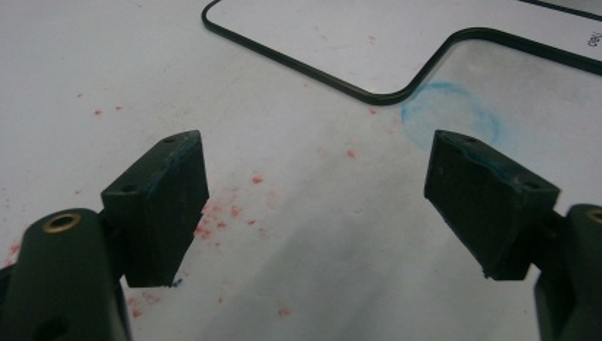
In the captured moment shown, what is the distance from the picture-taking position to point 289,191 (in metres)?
0.140

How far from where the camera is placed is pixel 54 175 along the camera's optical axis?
0.512 ft

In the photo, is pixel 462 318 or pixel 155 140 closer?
pixel 462 318

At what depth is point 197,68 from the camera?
19.2cm

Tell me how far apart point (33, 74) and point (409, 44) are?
0.242 m

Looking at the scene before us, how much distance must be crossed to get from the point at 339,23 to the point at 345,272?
0.153m

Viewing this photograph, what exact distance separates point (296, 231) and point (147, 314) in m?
0.064

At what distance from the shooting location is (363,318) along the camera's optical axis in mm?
110

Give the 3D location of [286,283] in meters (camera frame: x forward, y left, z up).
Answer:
(0.119, 0.006, -0.043)

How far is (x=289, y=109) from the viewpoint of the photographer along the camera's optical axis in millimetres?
167

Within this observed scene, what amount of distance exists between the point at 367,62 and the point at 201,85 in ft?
0.317

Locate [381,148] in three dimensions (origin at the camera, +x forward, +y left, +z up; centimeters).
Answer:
(14.8, -3.8, 1.1)

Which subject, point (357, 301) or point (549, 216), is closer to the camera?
point (549, 216)

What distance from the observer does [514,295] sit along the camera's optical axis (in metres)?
0.109

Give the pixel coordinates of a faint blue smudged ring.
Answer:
[449, 117]

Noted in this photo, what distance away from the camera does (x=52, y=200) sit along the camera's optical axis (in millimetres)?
148

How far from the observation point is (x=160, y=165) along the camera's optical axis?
0.081 m

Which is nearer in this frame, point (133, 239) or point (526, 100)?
point (133, 239)
